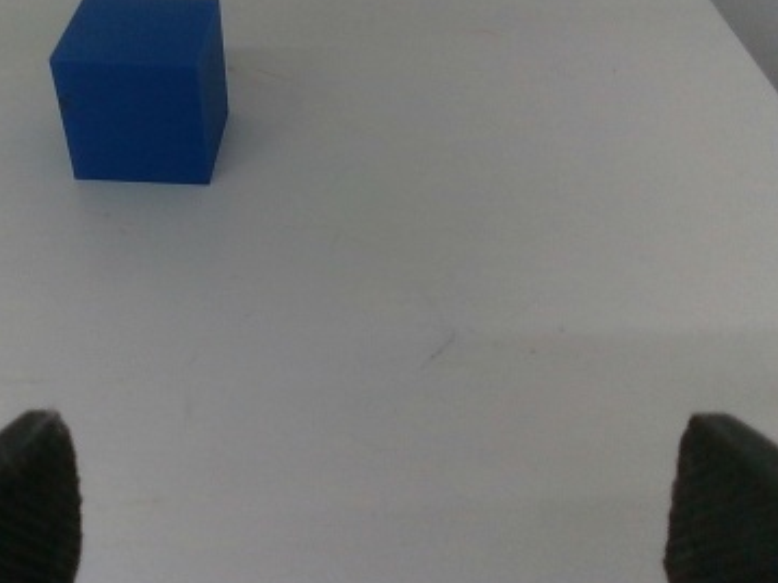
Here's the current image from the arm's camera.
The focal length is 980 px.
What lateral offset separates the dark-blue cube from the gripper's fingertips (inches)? 2.8 inches to the left
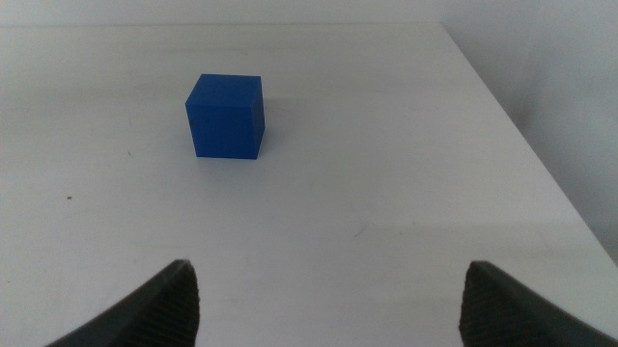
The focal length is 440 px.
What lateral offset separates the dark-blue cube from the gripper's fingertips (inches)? 2.8 inches to the left
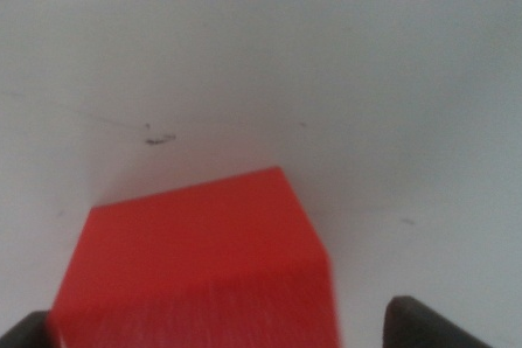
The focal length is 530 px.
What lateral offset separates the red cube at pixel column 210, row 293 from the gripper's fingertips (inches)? 0.2 inches to the left
